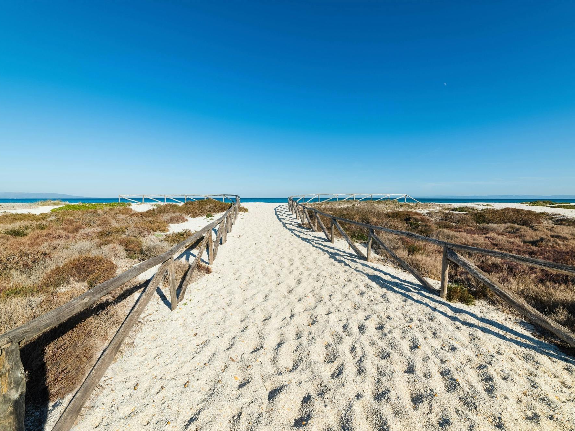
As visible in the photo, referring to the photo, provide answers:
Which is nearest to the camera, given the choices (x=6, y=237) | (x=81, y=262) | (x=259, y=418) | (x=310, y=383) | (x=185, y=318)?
(x=259, y=418)

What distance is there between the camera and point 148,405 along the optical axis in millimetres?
2482

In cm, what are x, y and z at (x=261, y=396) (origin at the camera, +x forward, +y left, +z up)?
(259, 29, -205)

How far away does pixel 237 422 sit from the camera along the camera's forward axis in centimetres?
231

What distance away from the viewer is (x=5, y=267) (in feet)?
16.8

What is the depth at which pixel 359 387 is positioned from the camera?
267 cm

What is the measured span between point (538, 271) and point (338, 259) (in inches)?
191

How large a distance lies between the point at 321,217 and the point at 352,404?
14.4 metres

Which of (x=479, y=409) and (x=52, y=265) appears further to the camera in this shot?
(x=52, y=265)

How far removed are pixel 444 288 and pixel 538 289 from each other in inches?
71.9

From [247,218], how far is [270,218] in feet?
6.02

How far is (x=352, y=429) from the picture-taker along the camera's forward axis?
2233 mm

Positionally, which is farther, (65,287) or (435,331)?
(65,287)

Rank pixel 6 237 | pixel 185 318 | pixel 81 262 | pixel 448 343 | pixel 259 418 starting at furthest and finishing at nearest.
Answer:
pixel 6 237
pixel 81 262
pixel 185 318
pixel 448 343
pixel 259 418

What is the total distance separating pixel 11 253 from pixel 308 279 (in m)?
7.39

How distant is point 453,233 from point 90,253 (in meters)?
13.2

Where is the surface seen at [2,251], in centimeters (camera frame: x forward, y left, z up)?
(585, 722, -92)

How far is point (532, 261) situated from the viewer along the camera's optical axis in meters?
3.58

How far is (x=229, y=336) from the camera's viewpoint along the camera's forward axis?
3668mm

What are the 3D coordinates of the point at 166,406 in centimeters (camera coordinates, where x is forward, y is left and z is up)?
(247, 129, -206)

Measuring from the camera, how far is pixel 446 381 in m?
2.74

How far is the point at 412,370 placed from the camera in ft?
9.59
